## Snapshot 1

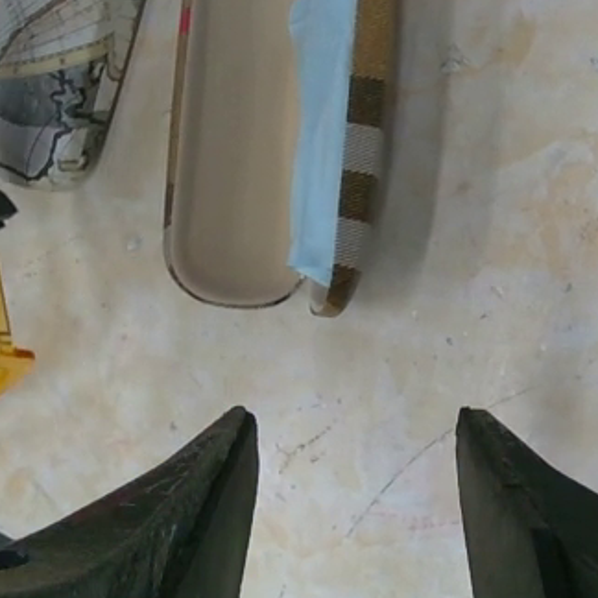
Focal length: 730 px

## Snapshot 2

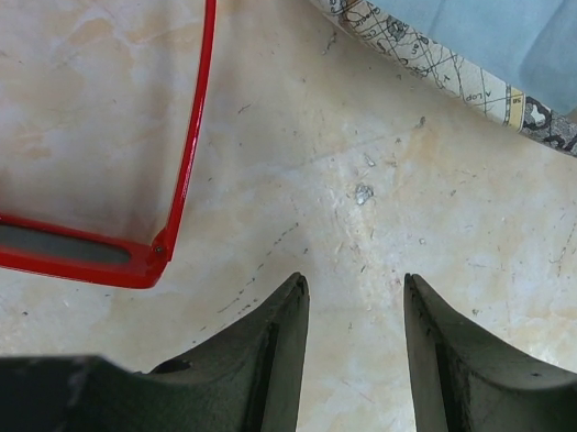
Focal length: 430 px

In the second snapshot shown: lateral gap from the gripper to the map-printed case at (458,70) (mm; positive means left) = -35
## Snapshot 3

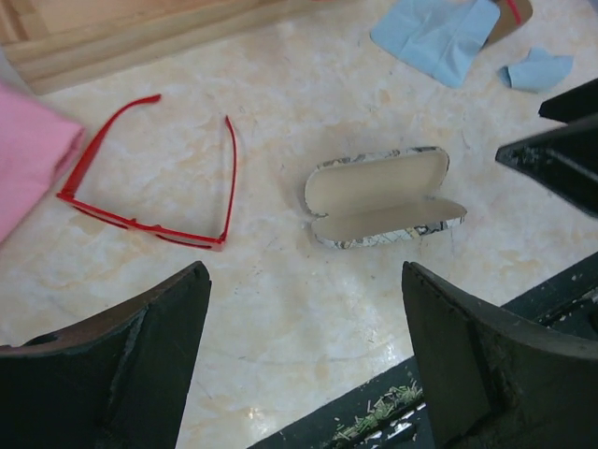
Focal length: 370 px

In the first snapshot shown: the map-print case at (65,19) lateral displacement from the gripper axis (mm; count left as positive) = 135
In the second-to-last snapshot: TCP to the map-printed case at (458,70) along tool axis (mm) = 58
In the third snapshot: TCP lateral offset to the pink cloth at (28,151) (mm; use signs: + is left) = 248
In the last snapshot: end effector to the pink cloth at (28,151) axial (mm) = 174
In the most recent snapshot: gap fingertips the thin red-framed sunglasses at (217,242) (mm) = 182
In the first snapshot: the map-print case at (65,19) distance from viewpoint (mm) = 320
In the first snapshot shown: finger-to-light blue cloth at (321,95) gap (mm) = 171
